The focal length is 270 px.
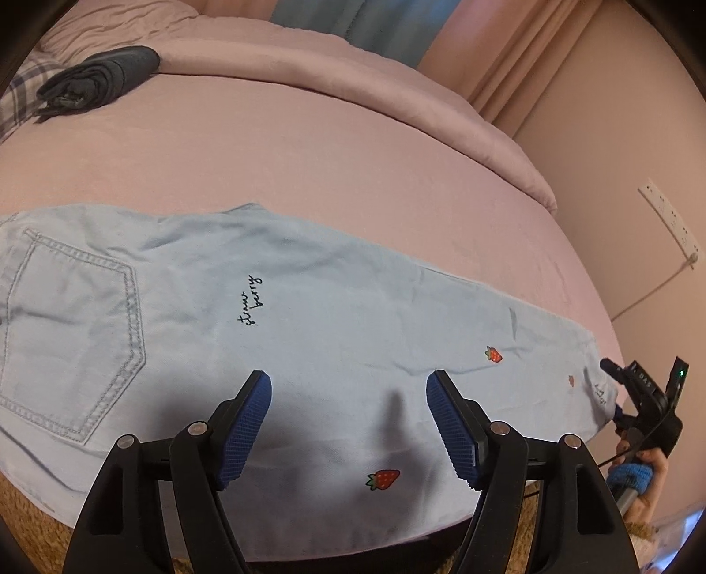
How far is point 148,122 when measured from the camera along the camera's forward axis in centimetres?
22.1

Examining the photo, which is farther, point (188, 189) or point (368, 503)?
point (188, 189)

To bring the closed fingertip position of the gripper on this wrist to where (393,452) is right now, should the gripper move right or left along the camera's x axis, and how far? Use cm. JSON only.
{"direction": "right", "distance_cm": 2.5}

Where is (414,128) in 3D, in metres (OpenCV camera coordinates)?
(0.156, -0.393, 0.526)

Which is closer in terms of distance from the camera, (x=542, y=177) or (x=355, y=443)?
(x=355, y=443)

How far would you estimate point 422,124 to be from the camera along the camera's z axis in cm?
51.4

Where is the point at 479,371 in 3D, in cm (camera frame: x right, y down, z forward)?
(9.9, 5.5, 18.1)

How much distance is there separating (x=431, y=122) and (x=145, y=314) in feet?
2.130

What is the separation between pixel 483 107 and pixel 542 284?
1382 mm

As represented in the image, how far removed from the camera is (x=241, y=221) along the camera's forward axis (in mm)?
154

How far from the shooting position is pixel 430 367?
6.50 inches

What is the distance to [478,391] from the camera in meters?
0.171

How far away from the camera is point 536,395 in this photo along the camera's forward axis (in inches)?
7.68

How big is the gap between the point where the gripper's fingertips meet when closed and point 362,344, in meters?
0.028

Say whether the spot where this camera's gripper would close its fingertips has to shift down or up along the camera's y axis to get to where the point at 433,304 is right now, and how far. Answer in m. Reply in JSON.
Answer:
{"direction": "up", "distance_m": 0.030}

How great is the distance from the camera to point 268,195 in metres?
0.214

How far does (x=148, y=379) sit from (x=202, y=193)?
0.156 metres

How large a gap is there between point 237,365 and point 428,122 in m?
0.633

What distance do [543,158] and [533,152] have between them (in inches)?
3.24

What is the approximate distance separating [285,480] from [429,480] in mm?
80

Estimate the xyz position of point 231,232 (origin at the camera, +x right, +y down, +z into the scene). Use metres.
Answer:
(-0.070, -0.040, 0.151)

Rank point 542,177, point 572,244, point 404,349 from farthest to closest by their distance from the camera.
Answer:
1. point 572,244
2. point 542,177
3. point 404,349

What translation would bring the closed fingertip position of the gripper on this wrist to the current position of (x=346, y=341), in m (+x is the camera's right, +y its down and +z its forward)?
(0.000, -0.011, 0.021)

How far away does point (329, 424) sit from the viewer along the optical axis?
12.5 centimetres

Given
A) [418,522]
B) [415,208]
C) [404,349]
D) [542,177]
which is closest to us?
[418,522]

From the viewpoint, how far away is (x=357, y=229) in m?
0.229

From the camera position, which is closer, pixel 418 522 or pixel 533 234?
pixel 418 522
